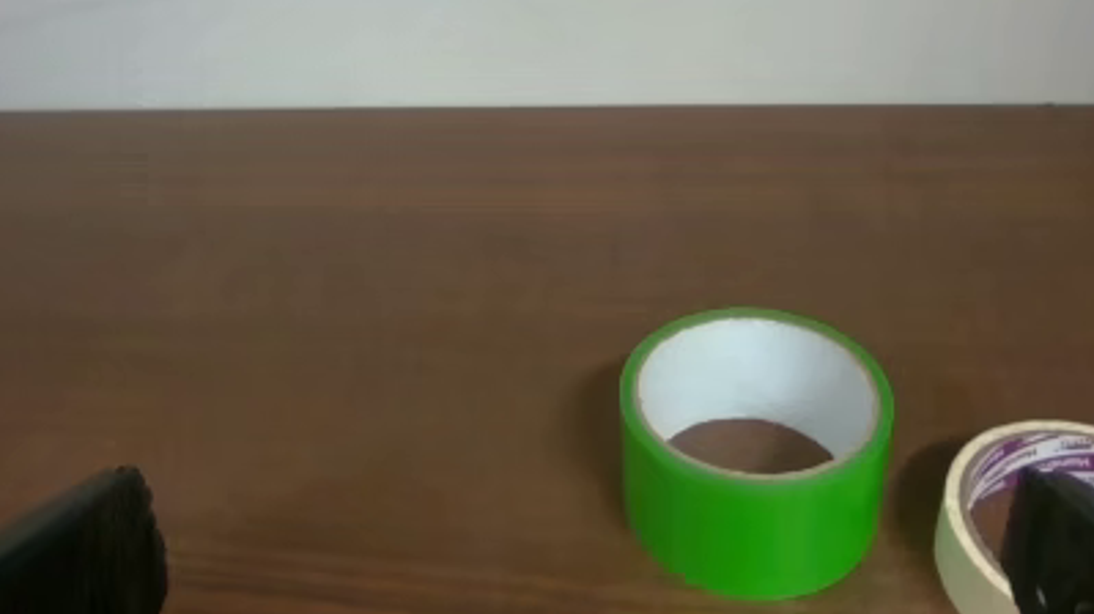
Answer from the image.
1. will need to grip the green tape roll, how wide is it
82 mm
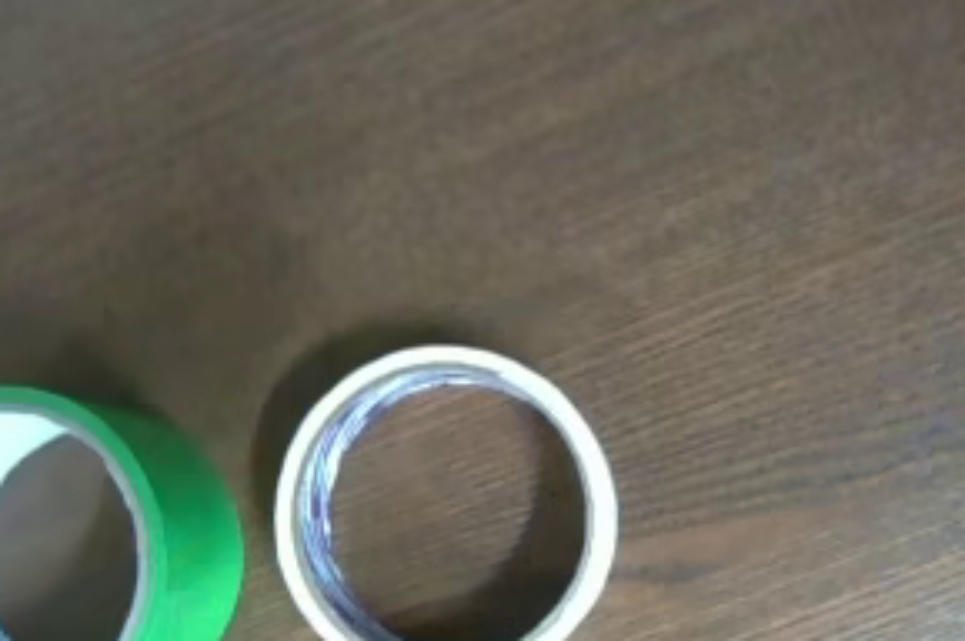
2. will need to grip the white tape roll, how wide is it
90 mm
